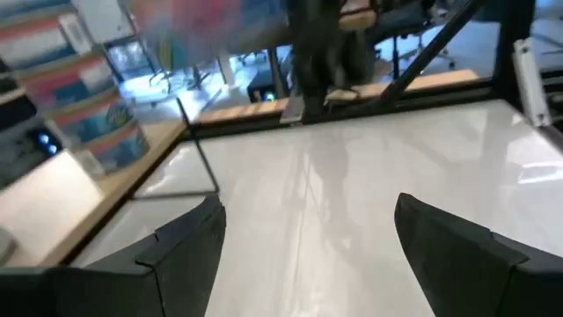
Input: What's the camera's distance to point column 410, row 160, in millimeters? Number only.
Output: 456
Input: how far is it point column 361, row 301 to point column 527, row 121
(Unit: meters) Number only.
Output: 0.425
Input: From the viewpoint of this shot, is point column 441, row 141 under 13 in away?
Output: no
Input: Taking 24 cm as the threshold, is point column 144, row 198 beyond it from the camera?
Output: yes
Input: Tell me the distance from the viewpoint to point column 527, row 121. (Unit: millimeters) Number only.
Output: 467
